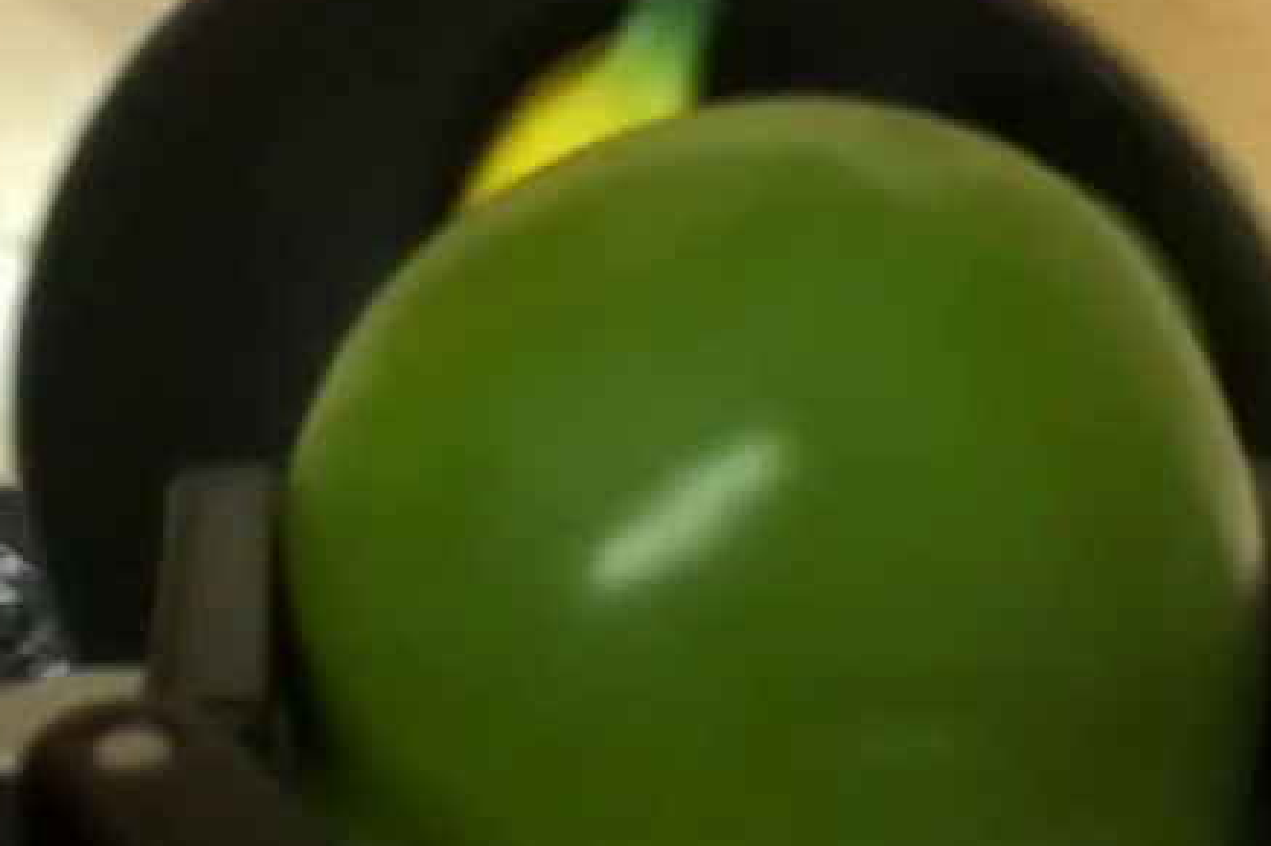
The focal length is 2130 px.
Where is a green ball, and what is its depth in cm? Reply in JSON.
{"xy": [775, 539], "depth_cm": 12.9}
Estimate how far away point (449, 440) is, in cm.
13.7
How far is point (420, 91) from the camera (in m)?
0.301
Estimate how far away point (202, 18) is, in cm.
25.8
